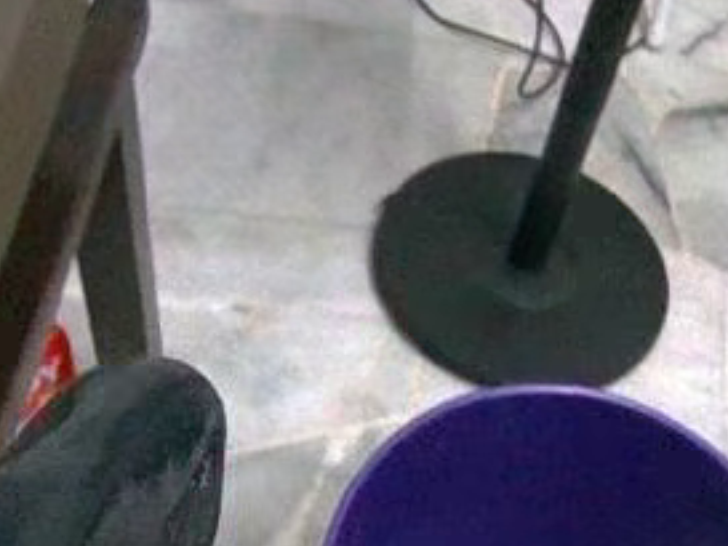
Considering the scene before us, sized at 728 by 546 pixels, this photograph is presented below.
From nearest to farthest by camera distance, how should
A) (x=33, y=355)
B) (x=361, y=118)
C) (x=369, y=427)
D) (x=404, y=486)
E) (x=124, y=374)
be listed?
(x=124, y=374) → (x=33, y=355) → (x=404, y=486) → (x=369, y=427) → (x=361, y=118)

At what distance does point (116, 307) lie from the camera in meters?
0.769

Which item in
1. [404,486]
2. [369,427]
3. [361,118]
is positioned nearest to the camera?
[404,486]

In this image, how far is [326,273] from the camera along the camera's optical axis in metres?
1.023

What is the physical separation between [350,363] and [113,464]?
0.891 metres

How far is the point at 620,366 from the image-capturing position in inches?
38.83

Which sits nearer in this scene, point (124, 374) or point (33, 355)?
point (124, 374)

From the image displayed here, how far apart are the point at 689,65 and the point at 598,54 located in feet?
1.583

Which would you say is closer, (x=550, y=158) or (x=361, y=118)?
(x=550, y=158)

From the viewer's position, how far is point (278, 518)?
877mm

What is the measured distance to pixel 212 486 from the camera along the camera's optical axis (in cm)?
10.0

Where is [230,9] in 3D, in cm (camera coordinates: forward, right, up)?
(122.2, -14.0, 28.1)

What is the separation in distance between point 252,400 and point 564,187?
33.0 centimetres

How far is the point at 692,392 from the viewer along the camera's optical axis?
99.7 centimetres

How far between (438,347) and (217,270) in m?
0.212

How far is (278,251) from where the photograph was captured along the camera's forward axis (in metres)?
1.031

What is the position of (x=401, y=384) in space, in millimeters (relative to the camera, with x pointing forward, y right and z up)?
(960, 33, -100)

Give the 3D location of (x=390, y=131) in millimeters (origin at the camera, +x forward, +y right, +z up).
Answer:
(1143, 29, 143)

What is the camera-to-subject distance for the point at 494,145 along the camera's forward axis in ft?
3.790

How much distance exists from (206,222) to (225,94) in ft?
0.553

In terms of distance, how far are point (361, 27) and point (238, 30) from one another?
13.3cm

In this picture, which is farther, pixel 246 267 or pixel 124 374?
pixel 246 267

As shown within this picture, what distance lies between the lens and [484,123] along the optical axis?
3.844 ft
